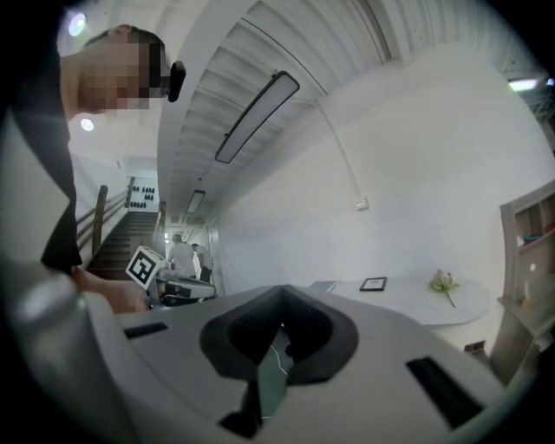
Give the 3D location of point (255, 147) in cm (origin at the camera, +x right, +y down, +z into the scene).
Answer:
(-37.1, -115.9, 192.5)

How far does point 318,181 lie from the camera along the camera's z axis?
4.051 ft

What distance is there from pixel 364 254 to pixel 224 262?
2958 mm

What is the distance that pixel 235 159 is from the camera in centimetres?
211.5

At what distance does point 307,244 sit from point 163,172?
235.8 centimetres

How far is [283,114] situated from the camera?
138.8cm

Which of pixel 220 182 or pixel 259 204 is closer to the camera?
pixel 259 204

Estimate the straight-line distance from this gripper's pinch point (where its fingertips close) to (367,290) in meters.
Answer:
0.962

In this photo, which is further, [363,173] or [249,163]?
[249,163]

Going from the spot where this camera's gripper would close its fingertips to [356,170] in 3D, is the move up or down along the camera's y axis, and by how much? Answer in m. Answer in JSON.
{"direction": "up", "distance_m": 0.469}

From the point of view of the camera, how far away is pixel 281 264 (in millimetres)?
1572

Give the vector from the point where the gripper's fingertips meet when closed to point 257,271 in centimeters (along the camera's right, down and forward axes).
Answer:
(-32.8, 76.7, 184.9)

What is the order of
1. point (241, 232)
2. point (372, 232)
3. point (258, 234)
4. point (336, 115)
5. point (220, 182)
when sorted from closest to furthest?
point (372, 232), point (336, 115), point (258, 234), point (241, 232), point (220, 182)

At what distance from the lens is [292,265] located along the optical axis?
1440 mm

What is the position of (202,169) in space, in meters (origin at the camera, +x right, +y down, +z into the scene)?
(-1.439, -0.954, 2.179)

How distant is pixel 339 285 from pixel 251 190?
1860mm

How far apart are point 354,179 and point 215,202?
11.716ft

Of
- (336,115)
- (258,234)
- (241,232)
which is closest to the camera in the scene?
(336,115)

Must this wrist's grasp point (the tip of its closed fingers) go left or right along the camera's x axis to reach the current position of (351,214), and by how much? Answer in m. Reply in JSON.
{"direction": "right", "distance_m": 0.612}

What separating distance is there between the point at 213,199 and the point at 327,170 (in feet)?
10.940

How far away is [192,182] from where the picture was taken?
2514 mm

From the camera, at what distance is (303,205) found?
136.2 centimetres

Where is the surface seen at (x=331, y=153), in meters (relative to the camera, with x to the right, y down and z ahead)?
(0.513, -0.645, 1.126)

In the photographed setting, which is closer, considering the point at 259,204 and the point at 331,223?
the point at 331,223

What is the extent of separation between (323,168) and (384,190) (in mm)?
602

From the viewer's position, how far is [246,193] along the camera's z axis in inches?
88.61

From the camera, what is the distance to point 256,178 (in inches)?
80.91
